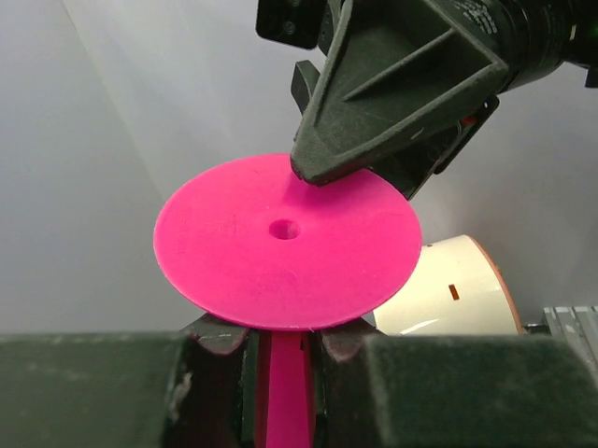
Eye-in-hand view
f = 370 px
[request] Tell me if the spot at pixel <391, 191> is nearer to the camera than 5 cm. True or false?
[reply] false
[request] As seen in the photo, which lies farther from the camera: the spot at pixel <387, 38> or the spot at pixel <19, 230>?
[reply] the spot at pixel <19, 230>
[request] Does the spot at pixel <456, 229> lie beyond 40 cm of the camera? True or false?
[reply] true
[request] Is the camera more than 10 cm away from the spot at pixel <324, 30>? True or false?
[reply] true
